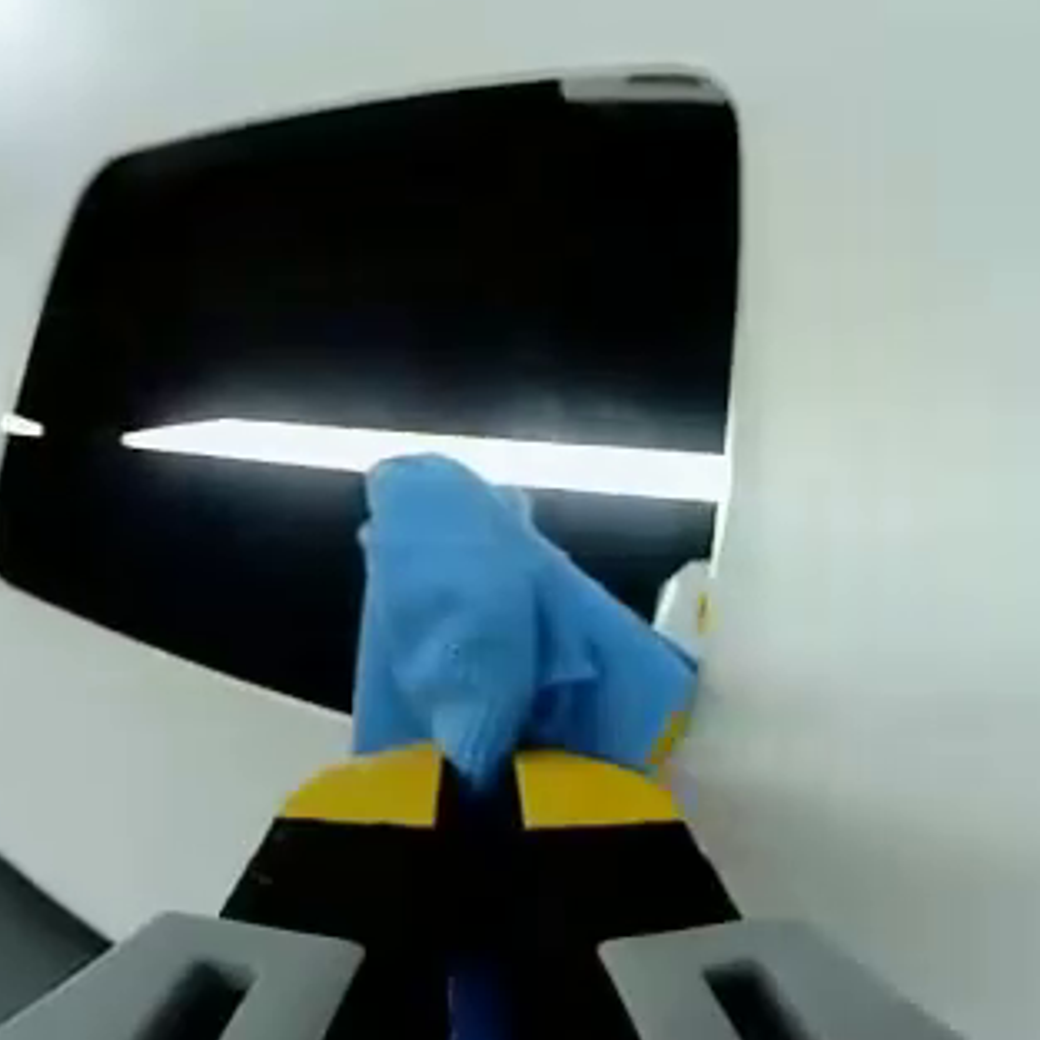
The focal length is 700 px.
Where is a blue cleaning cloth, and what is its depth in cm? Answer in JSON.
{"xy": [496, 649], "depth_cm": 10.4}
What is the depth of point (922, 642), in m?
0.106
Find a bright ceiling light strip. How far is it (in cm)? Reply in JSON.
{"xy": [543, 466], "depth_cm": 13.8}
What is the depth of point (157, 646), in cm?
16.6
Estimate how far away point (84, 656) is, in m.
0.183
